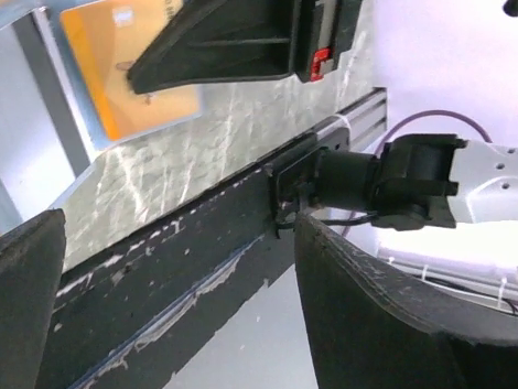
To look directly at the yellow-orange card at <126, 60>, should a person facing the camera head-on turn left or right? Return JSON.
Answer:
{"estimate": "right"}
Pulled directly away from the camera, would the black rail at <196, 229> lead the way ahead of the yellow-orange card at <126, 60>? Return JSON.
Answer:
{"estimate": "yes"}
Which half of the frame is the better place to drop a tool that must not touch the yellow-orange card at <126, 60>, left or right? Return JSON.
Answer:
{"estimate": "right"}
